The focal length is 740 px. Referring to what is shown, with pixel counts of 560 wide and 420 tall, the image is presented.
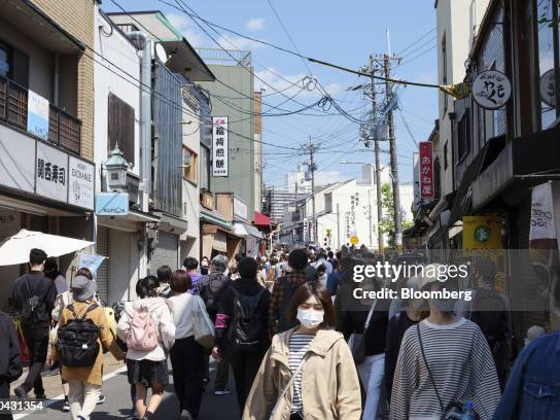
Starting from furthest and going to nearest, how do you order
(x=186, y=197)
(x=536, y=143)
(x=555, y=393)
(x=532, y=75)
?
1. (x=186, y=197)
2. (x=532, y=75)
3. (x=536, y=143)
4. (x=555, y=393)

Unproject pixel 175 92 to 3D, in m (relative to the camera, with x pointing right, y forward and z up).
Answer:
(-3.45, 24.44, 3.89)

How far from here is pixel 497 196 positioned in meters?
11.4

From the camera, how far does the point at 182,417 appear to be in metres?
8.22

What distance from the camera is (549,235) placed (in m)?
8.56

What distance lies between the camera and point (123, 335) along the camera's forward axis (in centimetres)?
791

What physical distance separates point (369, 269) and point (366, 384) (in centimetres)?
200

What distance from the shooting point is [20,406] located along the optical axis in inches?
353

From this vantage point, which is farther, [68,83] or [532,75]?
[68,83]

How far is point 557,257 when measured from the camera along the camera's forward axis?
8.31m

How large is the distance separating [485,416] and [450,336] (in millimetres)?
535

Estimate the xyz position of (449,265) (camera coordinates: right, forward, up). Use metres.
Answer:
(1.99, 8.68, -0.65)

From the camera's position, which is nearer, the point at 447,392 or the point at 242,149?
the point at 447,392

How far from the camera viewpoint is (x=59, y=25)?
15.1 meters

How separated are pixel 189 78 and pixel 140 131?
9108mm

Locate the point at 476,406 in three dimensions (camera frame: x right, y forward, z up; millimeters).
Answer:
(1251, 4720, -1251)

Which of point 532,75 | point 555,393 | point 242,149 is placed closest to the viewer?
point 555,393

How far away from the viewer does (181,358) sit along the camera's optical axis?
8.48 metres

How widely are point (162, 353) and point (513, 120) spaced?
805 cm

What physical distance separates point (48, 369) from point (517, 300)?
24.6ft

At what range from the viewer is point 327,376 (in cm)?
451

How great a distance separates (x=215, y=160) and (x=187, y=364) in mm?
23851

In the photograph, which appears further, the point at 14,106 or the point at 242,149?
the point at 242,149
